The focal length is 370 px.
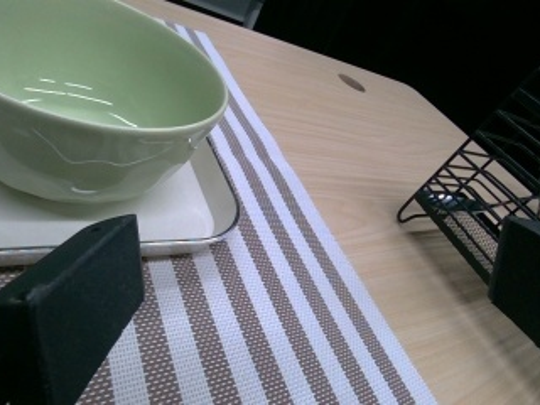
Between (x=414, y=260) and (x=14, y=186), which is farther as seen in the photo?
(x=414, y=260)

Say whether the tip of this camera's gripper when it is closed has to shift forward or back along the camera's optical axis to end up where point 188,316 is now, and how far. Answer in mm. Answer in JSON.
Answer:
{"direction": "forward", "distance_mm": 50}

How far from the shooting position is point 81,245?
0.071 m

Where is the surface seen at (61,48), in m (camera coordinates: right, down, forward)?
(-0.110, -0.082, 0.197)

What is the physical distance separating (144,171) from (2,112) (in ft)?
0.166

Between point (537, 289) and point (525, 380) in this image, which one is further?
point (525, 380)

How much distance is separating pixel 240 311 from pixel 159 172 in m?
0.075

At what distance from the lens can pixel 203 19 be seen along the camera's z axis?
46.1 centimetres

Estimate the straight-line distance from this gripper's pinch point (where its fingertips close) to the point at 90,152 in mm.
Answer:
82

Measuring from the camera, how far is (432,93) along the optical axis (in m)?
1.554

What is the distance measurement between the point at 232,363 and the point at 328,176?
0.191 m

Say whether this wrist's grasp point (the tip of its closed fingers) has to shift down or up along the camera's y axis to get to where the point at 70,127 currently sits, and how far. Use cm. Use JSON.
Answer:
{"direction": "up", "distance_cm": 3.2}

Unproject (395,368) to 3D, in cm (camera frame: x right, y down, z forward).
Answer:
(6.7, 8.9, 19.2)

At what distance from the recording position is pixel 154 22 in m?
0.206

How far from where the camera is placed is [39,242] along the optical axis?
15.6 centimetres

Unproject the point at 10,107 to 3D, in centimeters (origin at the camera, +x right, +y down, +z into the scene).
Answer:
(-7.8, -2.9, 11.2)

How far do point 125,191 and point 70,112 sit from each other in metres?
0.082

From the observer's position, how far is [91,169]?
13.7 centimetres

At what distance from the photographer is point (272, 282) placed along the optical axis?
199 millimetres

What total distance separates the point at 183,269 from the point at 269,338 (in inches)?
2.08

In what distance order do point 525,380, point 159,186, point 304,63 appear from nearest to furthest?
point 159,186 → point 525,380 → point 304,63

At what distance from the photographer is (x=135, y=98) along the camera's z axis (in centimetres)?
21.9

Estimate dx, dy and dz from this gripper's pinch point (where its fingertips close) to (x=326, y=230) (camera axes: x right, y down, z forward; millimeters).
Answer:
(26, 12, 141)

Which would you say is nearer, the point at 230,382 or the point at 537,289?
the point at 537,289

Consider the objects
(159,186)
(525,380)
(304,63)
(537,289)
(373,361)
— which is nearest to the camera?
(537,289)

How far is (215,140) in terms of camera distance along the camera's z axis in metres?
0.273

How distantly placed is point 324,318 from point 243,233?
2.59 inches
